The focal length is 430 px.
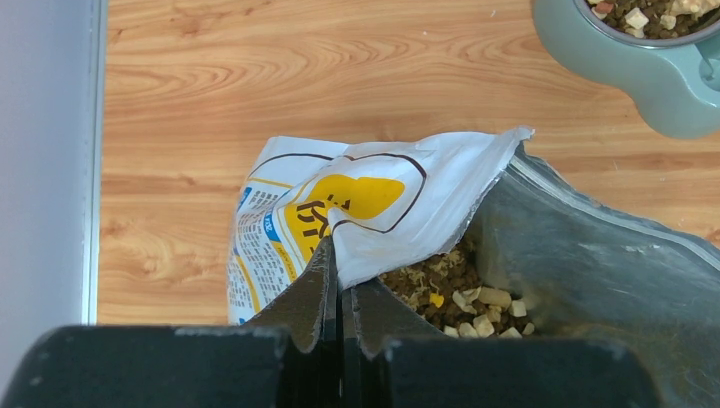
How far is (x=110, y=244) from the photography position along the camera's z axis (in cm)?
46.7

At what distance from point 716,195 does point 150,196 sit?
53.0 centimetres

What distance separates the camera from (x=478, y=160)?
0.13 metres

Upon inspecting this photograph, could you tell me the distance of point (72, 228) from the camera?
1.570 ft

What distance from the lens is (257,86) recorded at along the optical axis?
443mm

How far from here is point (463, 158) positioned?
13.2cm

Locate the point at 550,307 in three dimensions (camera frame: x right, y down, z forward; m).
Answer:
(0.116, 0.063, 0.268)

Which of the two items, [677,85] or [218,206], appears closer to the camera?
[677,85]

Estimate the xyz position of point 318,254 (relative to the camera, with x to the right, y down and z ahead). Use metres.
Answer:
(-0.013, 0.016, 0.134)

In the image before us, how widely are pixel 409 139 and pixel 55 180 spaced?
399 mm

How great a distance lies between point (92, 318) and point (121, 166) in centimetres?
17.3

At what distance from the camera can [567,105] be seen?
0.39 metres

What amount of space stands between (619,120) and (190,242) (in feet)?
1.39

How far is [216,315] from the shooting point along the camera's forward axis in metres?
0.44

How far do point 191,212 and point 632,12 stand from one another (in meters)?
0.44

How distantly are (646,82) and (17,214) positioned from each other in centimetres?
60.6

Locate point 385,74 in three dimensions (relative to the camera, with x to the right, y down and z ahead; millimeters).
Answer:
(24, -126, 419)

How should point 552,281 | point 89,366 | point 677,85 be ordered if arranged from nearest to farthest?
point 89,366 → point 552,281 → point 677,85

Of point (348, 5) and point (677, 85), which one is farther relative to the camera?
point (348, 5)

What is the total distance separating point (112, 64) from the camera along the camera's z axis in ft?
1.57

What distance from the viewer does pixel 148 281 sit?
45.6 cm

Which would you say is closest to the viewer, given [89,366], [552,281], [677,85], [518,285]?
[89,366]

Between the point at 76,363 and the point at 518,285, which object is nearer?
the point at 76,363
